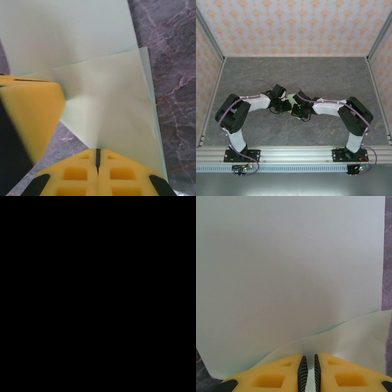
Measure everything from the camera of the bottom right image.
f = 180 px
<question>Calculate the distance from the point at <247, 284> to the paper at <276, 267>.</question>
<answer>About 13 millimeters, straight-line.</answer>
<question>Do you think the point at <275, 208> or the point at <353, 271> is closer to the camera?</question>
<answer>The point at <275, 208>, by the look of it.</answer>
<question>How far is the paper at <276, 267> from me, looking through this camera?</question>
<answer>The paper at <276, 267> sits about 74 millimeters away.</answer>
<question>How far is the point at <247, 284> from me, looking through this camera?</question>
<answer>Its depth is about 70 millimeters.</answer>
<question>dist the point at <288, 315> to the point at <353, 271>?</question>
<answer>About 42 millimeters, straight-line.</answer>
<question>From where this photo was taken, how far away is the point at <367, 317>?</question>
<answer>107 millimeters from the camera.</answer>
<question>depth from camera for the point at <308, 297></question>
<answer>That's 84 millimeters.</answer>
